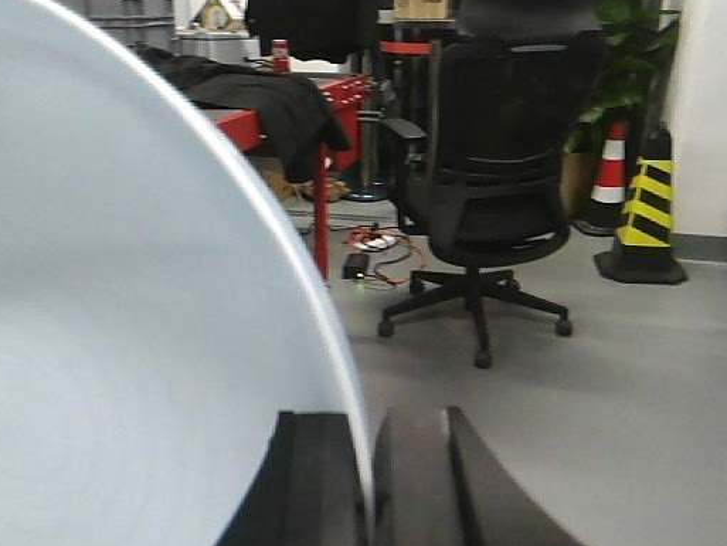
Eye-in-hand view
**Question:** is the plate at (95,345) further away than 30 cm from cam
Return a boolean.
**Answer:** false

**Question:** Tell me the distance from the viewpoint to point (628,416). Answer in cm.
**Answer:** About 190.9 cm from the camera.

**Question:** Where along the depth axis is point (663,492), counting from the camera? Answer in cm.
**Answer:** Point (663,492) sits about 162.0 cm away.

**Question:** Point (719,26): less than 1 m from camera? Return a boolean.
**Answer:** false

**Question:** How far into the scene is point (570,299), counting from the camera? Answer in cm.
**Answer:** That's 264.3 cm.

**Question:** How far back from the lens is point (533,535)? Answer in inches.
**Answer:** It's about 3.2 in away.

